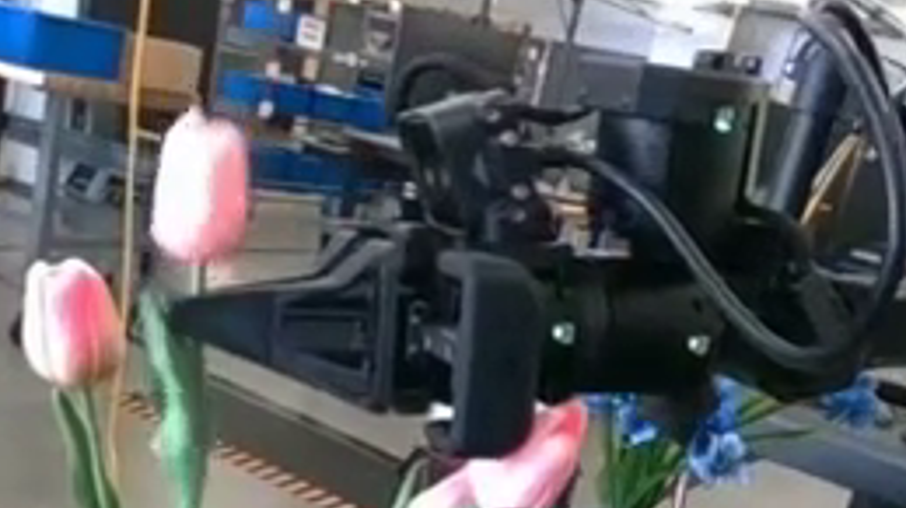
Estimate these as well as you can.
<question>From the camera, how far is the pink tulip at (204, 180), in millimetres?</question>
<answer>369 mm</answer>
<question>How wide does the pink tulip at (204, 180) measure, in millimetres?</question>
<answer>30 mm</answer>
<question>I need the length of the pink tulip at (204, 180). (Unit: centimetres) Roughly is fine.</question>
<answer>5 cm</answer>
